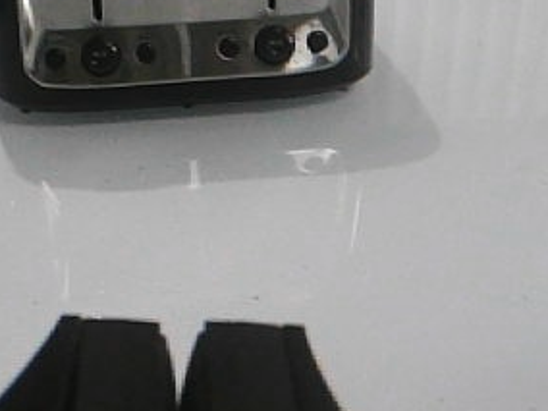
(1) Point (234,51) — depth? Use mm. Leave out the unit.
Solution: 626
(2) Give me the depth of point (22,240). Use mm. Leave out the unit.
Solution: 511
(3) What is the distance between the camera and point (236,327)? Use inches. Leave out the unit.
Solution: 4.5
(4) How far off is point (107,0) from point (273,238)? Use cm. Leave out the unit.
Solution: 20.2
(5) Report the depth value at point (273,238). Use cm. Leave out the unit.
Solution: 51.8
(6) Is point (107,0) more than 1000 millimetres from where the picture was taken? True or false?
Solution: false
